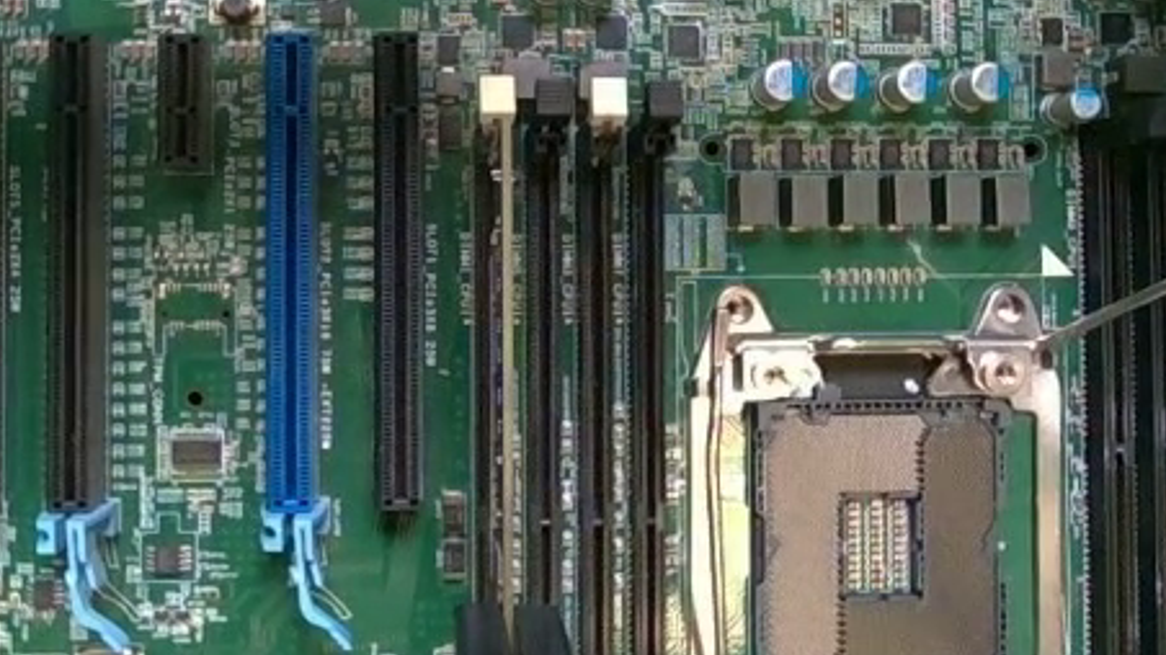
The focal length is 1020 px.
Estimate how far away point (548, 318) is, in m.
0.20
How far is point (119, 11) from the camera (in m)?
0.20
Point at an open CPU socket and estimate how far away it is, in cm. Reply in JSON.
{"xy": [883, 540], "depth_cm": 20.3}
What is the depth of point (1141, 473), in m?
0.20
